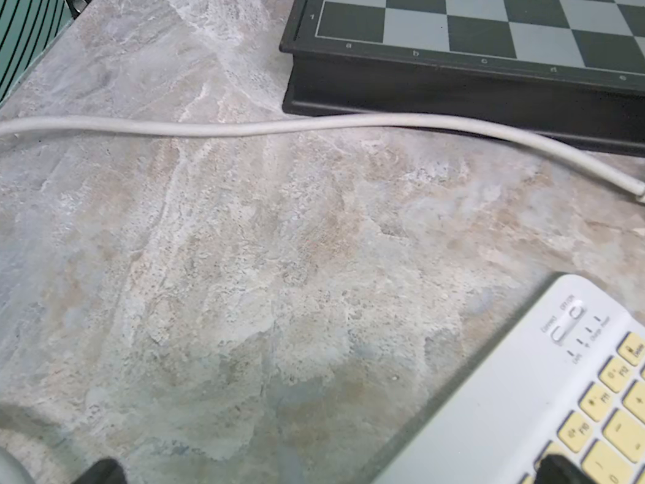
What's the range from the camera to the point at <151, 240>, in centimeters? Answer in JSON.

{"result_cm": 21.8}

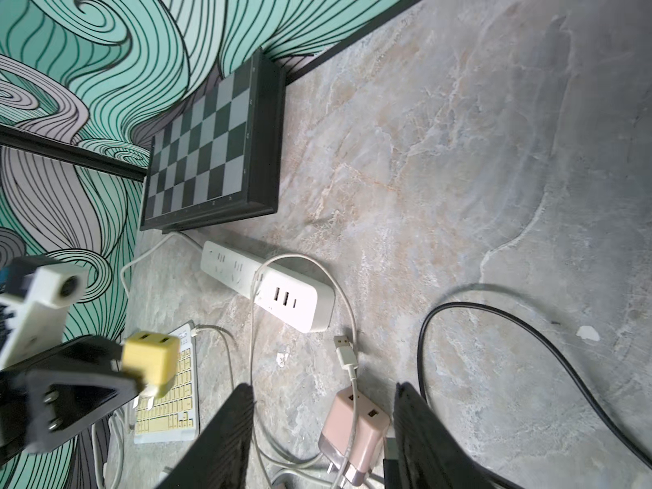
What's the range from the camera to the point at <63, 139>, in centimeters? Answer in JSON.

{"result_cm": 56.9}

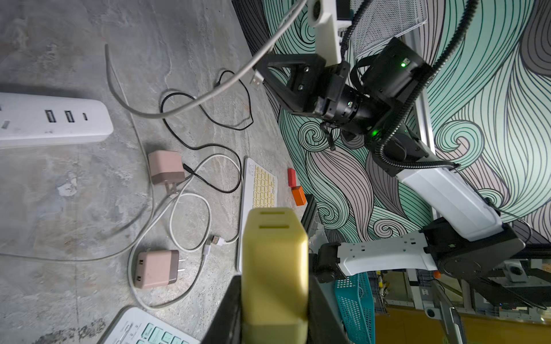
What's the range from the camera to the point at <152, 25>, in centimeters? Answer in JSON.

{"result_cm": 33.8}

